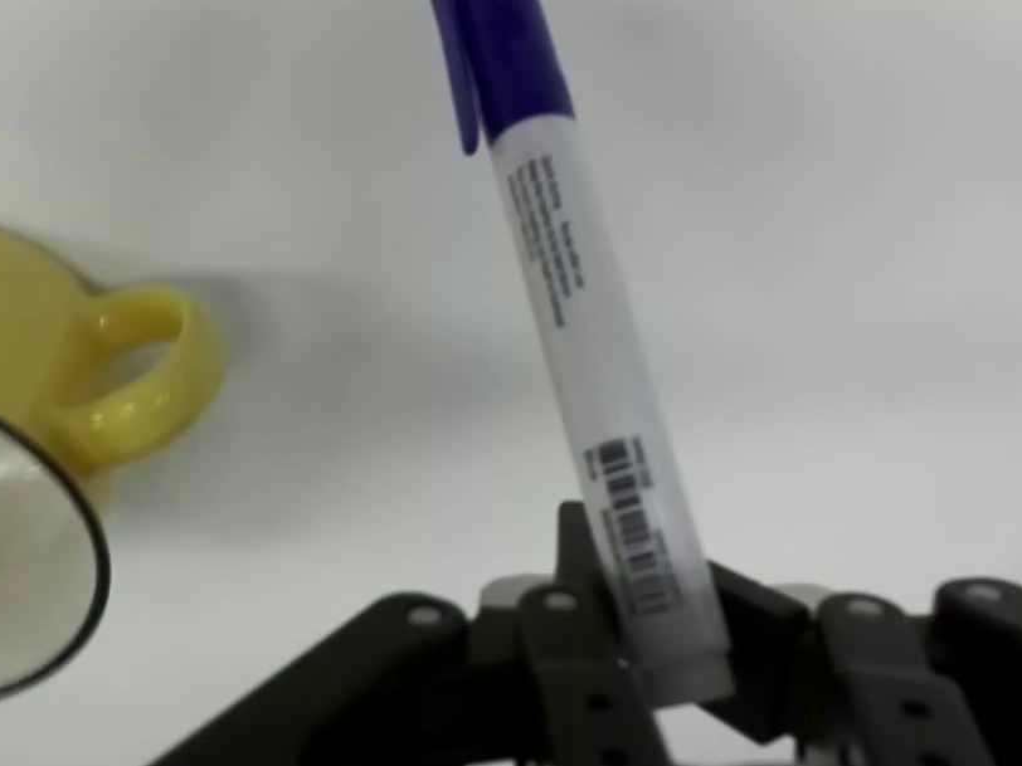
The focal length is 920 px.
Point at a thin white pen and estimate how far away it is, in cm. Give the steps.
Location: (598, 360)
Edges: (545, 359), (637, 332)
Size in the image = sqrt((637 - 545)^2 + (359 - 332)^2) = 96 px
Real size: about 1.4 cm
Distance from the camera = focal length * real size / size in the image = 920 * 1.4 / 96 = 13.4 cm
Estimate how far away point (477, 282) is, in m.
0.278
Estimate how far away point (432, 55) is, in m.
0.235
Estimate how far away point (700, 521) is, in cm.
35.3
